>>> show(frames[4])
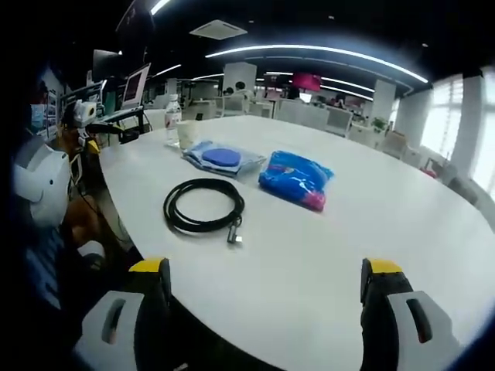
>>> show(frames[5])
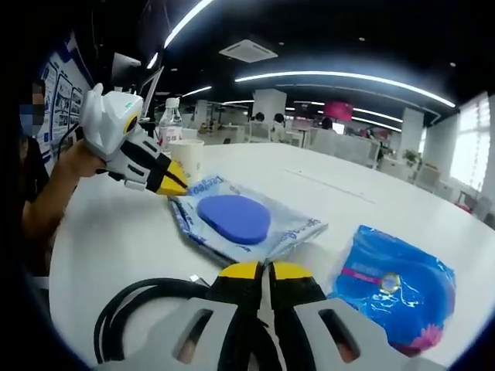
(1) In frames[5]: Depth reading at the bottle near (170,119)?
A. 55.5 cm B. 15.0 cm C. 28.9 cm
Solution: C
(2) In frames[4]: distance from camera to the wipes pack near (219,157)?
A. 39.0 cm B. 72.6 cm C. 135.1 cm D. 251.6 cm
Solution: A
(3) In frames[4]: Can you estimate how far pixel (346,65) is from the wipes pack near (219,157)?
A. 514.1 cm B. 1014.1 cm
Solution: A
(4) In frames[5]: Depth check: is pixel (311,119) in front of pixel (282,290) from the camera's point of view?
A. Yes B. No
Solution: B
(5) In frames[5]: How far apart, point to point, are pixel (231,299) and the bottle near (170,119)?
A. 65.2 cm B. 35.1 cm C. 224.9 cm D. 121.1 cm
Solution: B
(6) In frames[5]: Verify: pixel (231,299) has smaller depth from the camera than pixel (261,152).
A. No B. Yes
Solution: B
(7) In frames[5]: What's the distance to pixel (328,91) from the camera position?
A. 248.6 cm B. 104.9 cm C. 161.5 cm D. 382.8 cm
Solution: D
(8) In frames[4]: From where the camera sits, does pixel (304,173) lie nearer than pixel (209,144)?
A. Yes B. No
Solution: A
